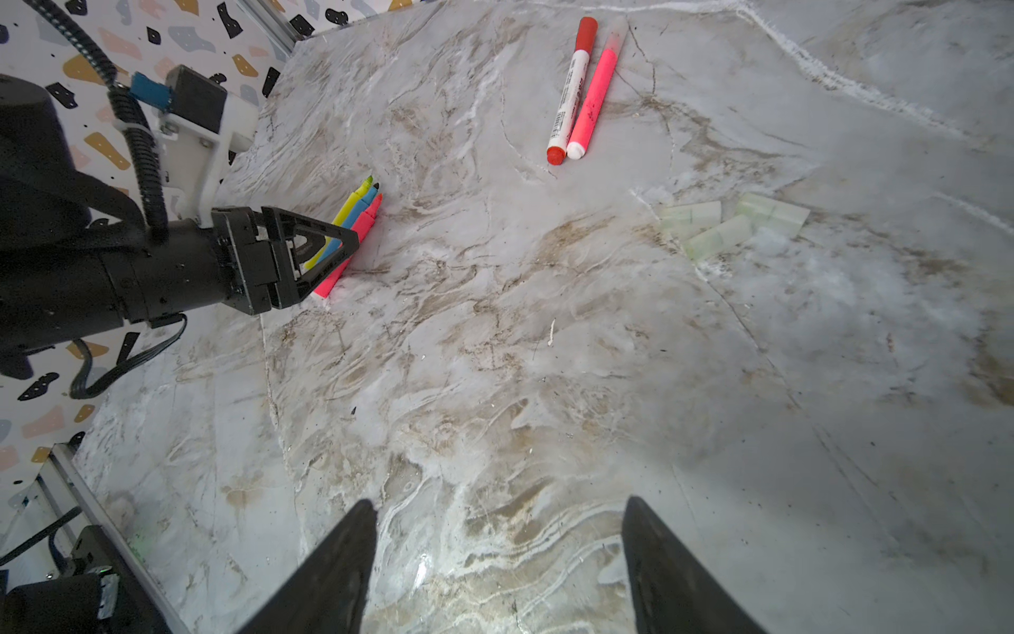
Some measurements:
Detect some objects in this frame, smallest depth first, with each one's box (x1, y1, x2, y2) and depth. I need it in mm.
translucent green rectangular piece: [735, 193, 810, 237]; 205 mm
translucent green rectangular piece: [683, 215, 754, 261]; 220 mm
translucent green rectangular piece: [659, 201, 721, 241]; 232 mm
pink highlighter: [567, 16, 628, 160]; 289 mm
red and white marker: [547, 17, 598, 165]; 299 mm

